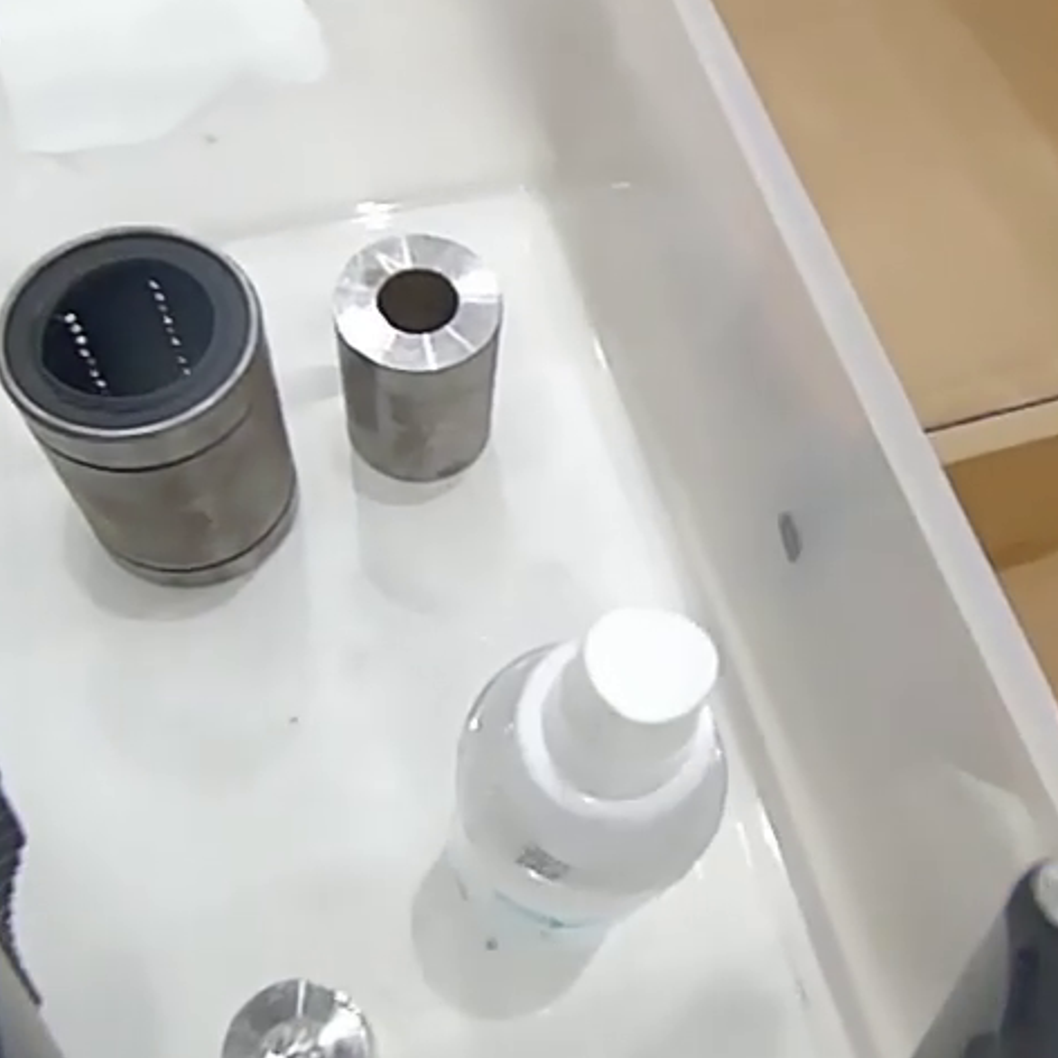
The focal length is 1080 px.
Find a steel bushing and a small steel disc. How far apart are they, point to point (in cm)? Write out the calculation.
Steel bushing: at (413, 362), depth ~ 23.6 cm
Small steel disc: at (292, 1056), depth ~ 22.6 cm
Gap across the image ~ 15.0 cm
Depth gap = 23.6 - 22.6 = 1.0 cm
Total distance = sqrt(gap across the image**2 + depth gap**2) = sqrt(15.0**2 + 1.0**2) = 15.0 cm
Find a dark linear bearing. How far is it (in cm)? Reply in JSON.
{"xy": [144, 409], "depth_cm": 20.4}
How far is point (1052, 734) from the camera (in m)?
0.159
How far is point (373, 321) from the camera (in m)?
0.239
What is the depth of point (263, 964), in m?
0.233
